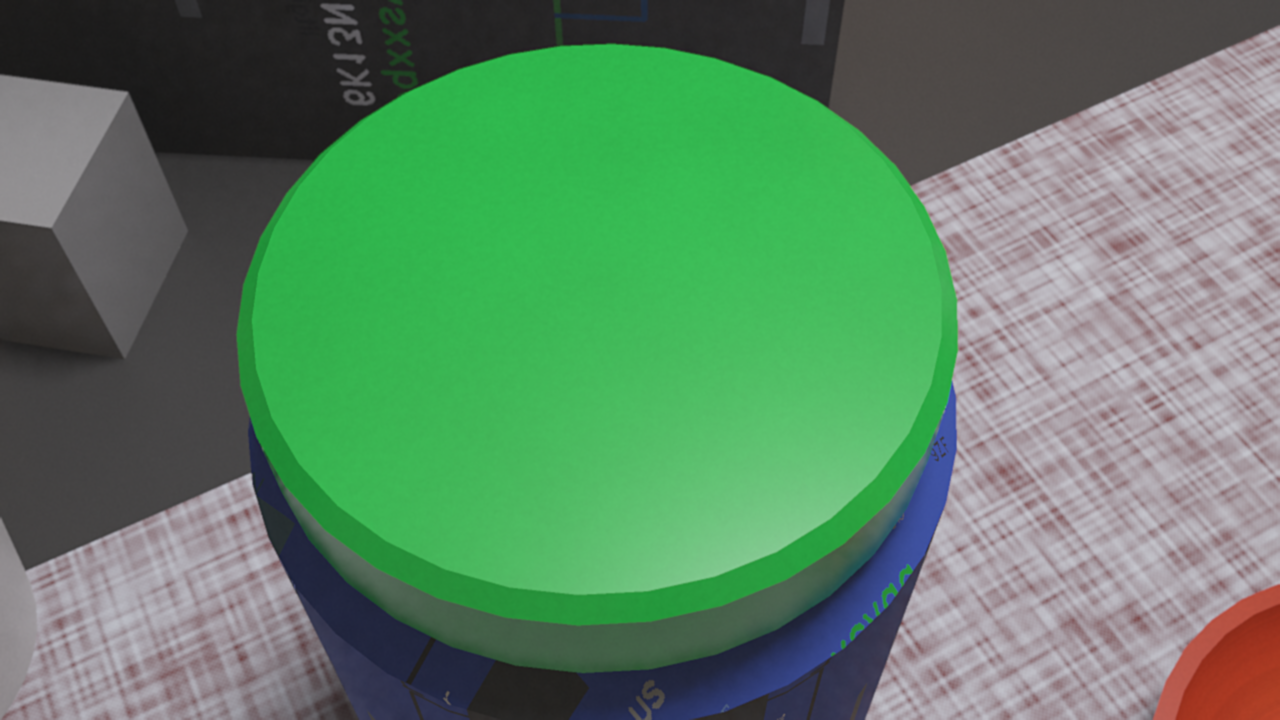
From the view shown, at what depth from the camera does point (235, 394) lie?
0.891 ft

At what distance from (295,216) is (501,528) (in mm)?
44

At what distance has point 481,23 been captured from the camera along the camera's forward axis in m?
0.270

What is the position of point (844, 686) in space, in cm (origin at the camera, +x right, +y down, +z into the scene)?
(2.3, 3.6, 15.1)

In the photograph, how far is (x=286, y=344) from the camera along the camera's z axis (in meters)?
0.134

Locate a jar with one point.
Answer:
(602, 395)

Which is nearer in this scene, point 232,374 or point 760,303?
point 760,303

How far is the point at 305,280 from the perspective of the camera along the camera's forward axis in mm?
139

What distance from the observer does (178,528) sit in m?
0.253

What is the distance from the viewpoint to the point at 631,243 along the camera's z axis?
0.141 metres

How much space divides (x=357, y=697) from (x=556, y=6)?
0.499 feet

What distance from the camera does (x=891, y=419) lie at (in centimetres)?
12.9

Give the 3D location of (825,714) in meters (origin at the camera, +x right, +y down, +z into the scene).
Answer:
(0.021, 0.040, 0.153)

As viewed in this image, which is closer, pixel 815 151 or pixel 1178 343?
pixel 815 151

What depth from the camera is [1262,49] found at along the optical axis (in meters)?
0.324

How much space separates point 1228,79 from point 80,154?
0.830ft

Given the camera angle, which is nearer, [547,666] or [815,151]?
[547,666]

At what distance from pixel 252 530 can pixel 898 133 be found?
0.547 feet
